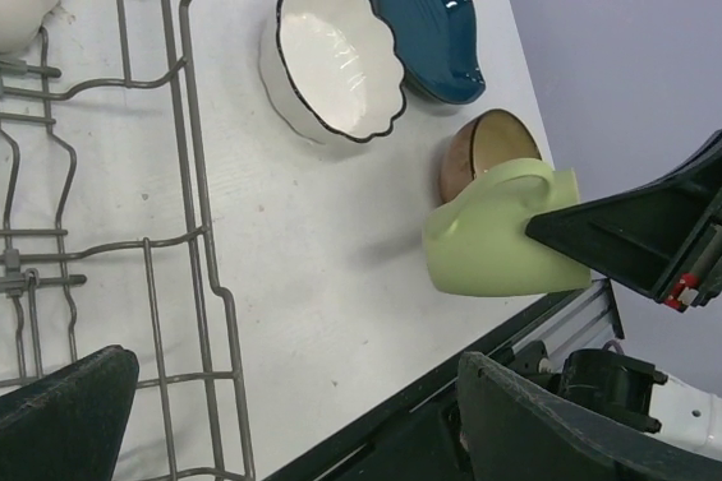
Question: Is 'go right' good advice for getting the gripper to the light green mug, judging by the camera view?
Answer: yes

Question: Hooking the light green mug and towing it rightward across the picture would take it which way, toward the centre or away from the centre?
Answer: away from the centre

